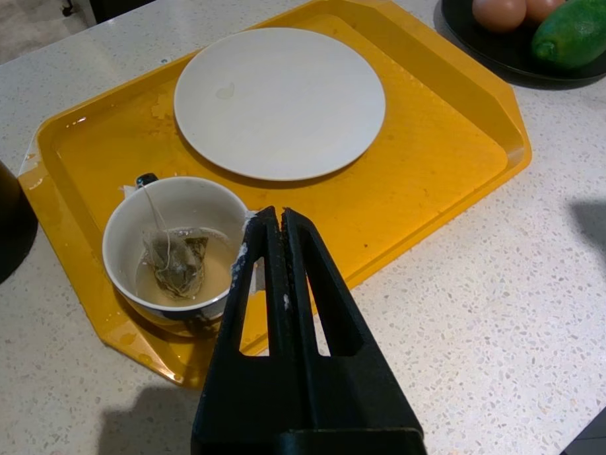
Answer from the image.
In image coordinates, is the yellow tray at (x=448, y=149) located right or left of the mug?
=> Right
is the white plate at (x=281, y=98) narrow enough for a gripper opening of 100 mm?
=> No
To put the white plate at (x=281, y=98) where the yellow tray at (x=448, y=149) is, should it go right or left in the photo?
=> Right
